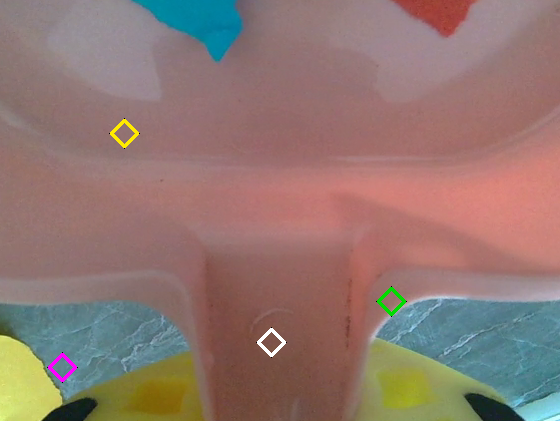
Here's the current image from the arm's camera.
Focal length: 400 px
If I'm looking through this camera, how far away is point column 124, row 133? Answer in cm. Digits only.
7.5
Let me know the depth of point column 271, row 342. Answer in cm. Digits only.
6.1
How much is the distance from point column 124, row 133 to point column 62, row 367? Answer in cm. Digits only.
9.8
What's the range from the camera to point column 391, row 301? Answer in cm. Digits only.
5.7
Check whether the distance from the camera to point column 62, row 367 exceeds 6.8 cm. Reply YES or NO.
YES
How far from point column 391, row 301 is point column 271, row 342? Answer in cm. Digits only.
1.9
